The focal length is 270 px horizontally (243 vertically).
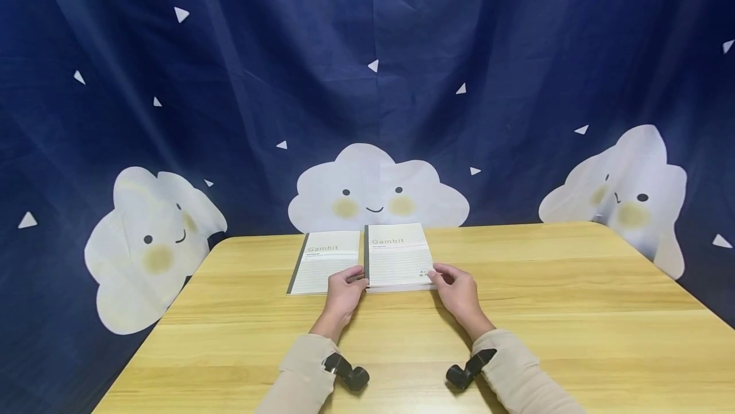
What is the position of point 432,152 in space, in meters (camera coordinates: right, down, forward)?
(0.139, -0.134, 0.599)

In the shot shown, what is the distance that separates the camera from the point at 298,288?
0.562m

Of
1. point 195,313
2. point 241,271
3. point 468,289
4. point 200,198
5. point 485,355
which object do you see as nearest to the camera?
point 485,355

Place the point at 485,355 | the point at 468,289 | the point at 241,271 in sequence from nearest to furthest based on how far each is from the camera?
the point at 485,355, the point at 468,289, the point at 241,271

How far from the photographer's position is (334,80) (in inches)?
19.71

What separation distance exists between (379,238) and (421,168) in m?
0.207

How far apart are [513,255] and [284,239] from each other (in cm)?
55.1

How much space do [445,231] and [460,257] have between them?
111mm

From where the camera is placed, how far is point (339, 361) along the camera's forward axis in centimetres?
38.4

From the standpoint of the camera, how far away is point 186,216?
2.149ft

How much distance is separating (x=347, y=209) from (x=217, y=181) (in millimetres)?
319

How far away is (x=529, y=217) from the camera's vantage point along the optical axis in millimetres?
683

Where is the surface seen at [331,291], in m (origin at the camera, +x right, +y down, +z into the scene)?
(-0.067, 0.164, 0.469)

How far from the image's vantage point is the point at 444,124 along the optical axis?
0.560 meters

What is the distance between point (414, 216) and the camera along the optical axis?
69.4 cm

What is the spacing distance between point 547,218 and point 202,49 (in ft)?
2.774

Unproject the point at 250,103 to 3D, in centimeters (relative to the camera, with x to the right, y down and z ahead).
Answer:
(-23.8, -22.6, 53.4)

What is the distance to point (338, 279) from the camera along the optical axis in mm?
491

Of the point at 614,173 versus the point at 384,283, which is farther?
the point at 614,173

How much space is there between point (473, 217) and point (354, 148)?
0.357 metres

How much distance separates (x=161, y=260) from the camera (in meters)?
0.543

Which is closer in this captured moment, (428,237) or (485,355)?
(485,355)

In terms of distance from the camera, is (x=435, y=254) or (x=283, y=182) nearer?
(x=435, y=254)
